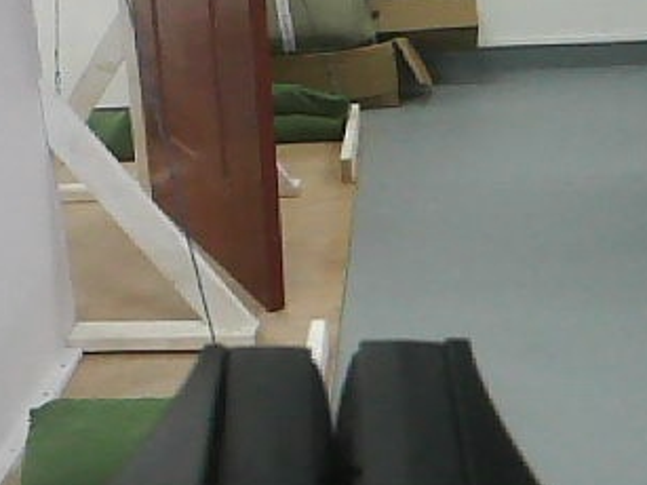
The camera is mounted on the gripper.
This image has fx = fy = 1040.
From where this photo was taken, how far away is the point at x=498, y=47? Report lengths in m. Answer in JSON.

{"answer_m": 4.35}

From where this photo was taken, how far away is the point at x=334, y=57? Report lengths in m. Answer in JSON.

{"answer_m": 3.82}

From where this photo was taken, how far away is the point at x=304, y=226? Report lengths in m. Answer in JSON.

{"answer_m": 2.77}

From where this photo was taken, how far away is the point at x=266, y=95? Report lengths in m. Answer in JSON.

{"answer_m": 2.10}

